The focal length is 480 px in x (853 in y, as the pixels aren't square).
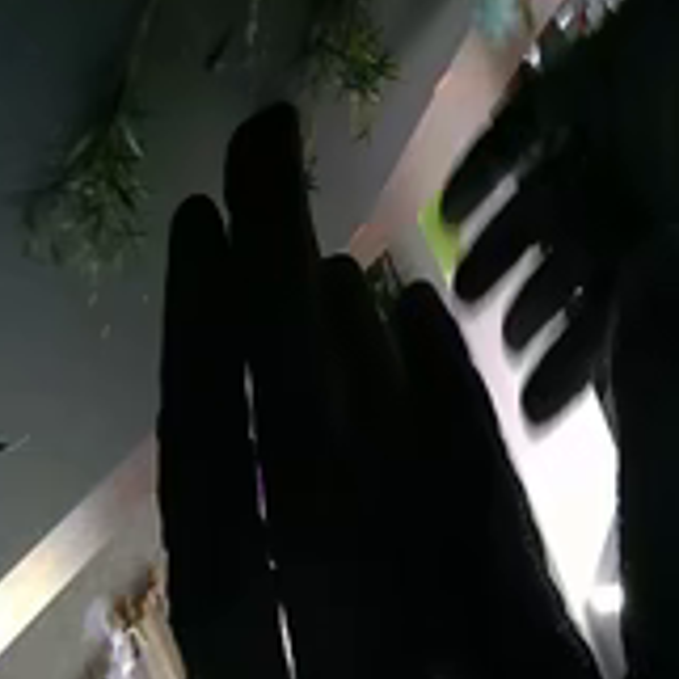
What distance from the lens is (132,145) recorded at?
0.13m

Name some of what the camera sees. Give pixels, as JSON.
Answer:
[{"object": "leafy stem", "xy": [90, 191]}]

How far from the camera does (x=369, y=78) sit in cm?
17.3

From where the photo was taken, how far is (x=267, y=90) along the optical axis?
0.530 ft

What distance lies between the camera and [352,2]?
6.50 inches

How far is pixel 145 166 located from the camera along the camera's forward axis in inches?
5.46

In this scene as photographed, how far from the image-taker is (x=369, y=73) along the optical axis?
171 millimetres
